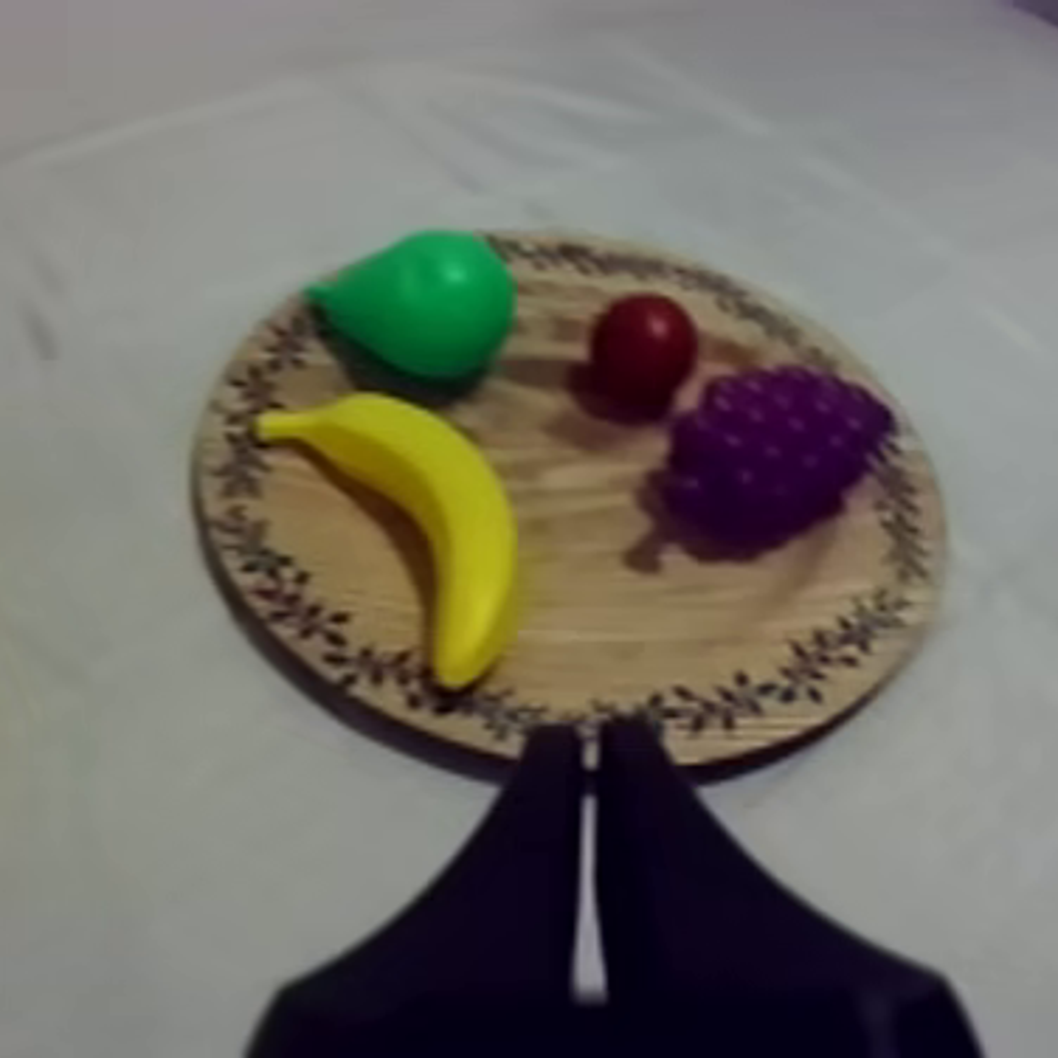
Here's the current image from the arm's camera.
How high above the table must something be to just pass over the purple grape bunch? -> Its top is 5.3 centimeters up.
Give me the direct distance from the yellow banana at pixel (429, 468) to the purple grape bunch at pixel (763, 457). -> 13.0 centimeters or so.
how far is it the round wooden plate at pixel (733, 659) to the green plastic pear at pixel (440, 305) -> The distance is about 19.1 centimeters.
